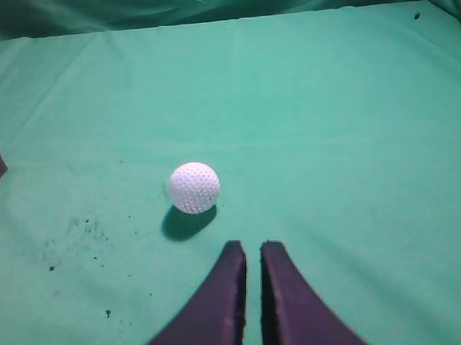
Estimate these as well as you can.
- Which way, and how far, should the hand shift sideways to be centered on the ball? Use cm. Tell me briefly.
- Maybe 3.8 centimeters left.
- gripper pushed 30 centimeters where it points... still short of the ball? Reply YES or NO.
- NO
